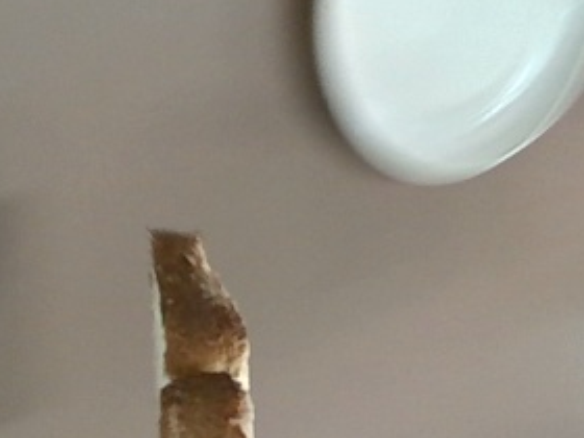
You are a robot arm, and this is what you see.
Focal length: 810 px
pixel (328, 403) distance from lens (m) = 0.511
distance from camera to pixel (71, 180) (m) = 0.375
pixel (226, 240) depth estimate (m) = 0.431
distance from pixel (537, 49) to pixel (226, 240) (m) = 0.219
